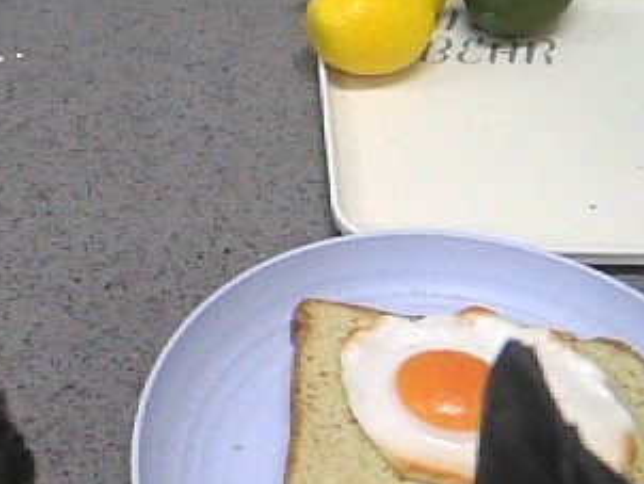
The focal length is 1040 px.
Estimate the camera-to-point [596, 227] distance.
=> 19.6 in.
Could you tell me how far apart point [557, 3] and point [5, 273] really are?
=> 13.8 in.
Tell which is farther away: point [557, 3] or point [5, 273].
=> Point [557, 3].
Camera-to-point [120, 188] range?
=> 19.7 in.
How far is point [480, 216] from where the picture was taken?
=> 19.7 in.
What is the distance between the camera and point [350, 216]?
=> 19.4 in.
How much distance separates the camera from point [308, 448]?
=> 14.0 in.
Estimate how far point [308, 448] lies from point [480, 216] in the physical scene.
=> 7.2 in.
